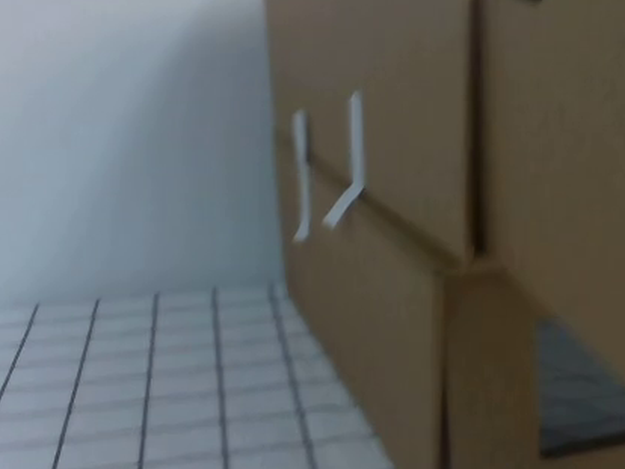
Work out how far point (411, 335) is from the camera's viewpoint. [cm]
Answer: 47.7
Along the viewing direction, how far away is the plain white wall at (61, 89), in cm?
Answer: 75.2
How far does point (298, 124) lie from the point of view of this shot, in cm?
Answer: 66.2
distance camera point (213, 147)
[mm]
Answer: 787
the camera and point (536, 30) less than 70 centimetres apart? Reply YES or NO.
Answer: YES.
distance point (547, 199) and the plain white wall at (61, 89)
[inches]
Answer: 19.8
